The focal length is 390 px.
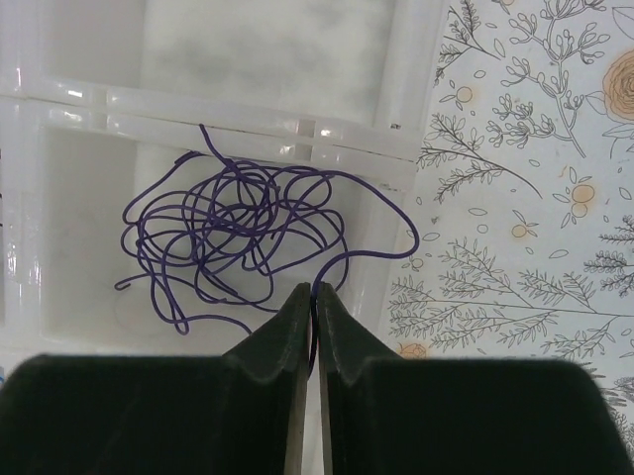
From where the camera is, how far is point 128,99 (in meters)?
0.162

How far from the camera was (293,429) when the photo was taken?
2.71 inches

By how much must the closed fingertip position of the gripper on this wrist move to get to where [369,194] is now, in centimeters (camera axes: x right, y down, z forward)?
(2.8, -4.3, 4.9)

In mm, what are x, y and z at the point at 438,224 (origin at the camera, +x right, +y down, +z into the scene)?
(76, -11, 243)

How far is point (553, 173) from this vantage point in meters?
0.232

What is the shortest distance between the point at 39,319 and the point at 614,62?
1.098 feet

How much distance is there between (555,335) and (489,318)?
0.045m

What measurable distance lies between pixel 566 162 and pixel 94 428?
0.267m

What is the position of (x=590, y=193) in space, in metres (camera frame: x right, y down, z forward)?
(0.165, -0.029, 0.232)

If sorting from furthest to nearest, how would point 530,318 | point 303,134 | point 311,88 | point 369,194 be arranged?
point 530,318
point 311,88
point 369,194
point 303,134

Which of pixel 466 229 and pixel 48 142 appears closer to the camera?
pixel 48 142

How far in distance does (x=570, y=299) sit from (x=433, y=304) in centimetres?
8.6

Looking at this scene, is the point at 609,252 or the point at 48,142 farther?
the point at 609,252

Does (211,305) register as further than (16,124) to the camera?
Yes

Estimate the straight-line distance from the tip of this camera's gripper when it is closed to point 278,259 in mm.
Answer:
105

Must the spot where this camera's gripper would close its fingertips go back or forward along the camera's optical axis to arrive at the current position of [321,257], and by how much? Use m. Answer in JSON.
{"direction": "forward", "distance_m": 0.100}

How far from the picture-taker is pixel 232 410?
0.036 m

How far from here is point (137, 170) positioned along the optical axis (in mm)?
245

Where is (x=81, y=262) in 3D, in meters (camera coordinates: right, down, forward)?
(-0.126, 0.011, 0.207)

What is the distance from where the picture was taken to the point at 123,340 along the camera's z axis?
0.202m

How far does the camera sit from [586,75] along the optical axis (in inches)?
8.65

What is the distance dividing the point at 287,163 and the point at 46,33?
0.378 ft

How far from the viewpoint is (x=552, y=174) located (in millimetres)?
232

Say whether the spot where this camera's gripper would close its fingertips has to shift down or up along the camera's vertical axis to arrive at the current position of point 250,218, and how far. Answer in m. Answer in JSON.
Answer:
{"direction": "up", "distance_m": 0.034}

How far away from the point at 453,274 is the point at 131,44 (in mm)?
237

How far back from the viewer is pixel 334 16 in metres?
0.221

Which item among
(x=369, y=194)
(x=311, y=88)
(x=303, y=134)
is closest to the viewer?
(x=303, y=134)
